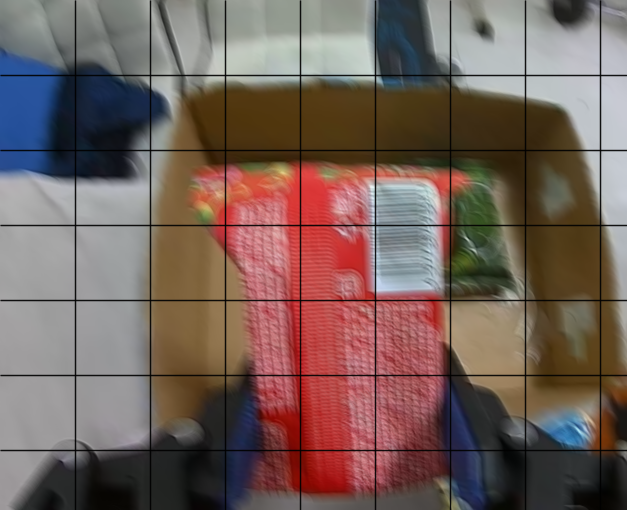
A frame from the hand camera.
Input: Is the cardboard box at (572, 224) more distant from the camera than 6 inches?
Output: yes
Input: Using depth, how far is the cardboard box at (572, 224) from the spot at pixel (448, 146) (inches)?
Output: 5.3 inches
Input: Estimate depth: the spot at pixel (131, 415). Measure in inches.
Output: 12.0 inches
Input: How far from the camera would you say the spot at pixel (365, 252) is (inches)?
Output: 3.8 inches
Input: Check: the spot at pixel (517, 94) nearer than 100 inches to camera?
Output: yes
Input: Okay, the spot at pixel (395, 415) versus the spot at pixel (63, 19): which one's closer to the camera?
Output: the spot at pixel (395, 415)
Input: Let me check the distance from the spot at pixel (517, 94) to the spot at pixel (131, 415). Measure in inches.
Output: 61.7 inches
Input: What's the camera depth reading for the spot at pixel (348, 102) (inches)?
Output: 11.5 inches
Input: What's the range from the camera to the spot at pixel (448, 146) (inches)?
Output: 13.7 inches
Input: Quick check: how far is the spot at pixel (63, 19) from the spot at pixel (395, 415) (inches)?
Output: 35.7 inches
